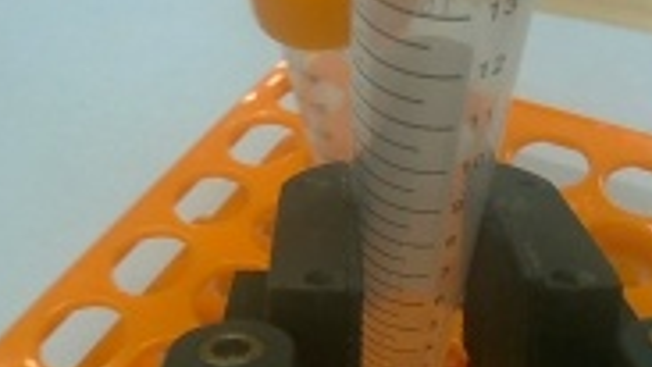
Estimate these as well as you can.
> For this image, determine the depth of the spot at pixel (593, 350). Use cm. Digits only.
7.6
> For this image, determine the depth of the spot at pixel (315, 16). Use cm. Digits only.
9.6
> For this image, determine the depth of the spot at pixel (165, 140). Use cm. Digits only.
27.8
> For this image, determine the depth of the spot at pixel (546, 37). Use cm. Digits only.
30.5
